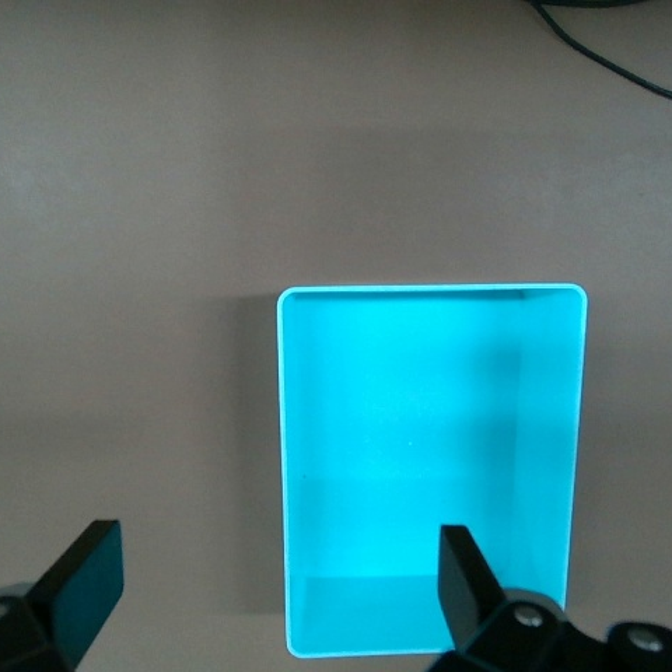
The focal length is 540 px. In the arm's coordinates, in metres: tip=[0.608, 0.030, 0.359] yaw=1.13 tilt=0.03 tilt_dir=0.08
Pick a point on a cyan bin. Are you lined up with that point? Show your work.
Cyan bin: at (431, 395)
Where the gripper would land: (301, 350)
Offset right in the picture ≈ 0.126 m
Offset up in the picture ≈ -0.049 m
Picture right, in the arm's axes = (cos(yaw), sin(yaw)) = (cos(1.13), sin(1.13)) = (0.427, 0.904)
Picture up, in the arm's axes = (-sin(yaw), cos(yaw)) = (-0.904, 0.427)
Move = offset right × picture right + offset up × picture up = 0.126 × (0.427, 0.904) + (-0.049) × (-0.904, 0.427) = (0.098, 0.093) m
Goal = tip + move = (0.608, 0.030) + (0.098, 0.093) = (0.706, 0.123) m
Distance to move = √(0.098² + 0.093²) = 0.135 m
Lined up (within 0.02 m)? 0.135 ≥ 0.02, so no
